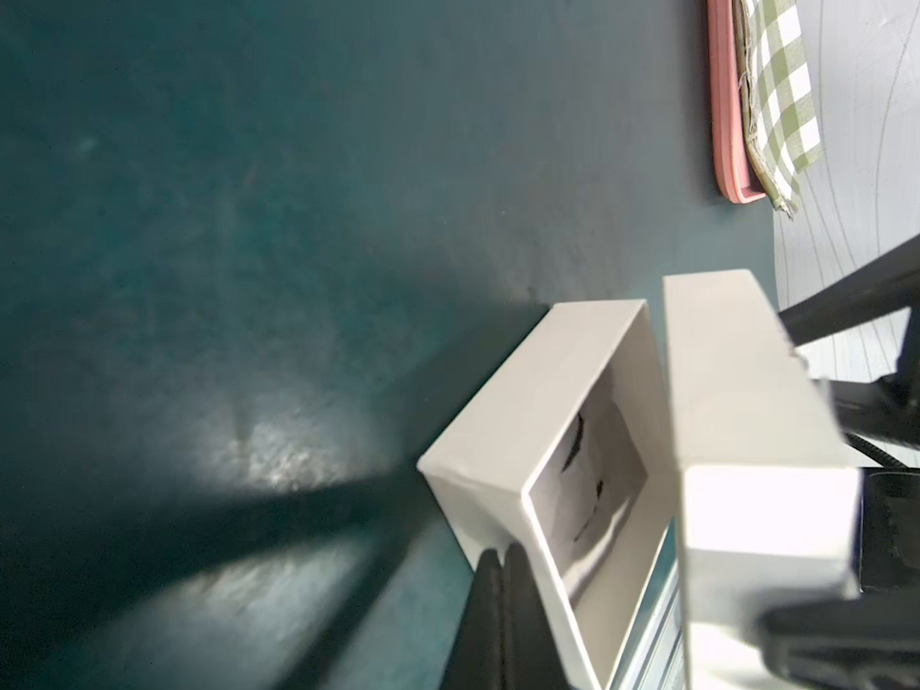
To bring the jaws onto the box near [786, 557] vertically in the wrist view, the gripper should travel 0.4 inches up.
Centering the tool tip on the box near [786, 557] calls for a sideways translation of 2.3 inches to the right.
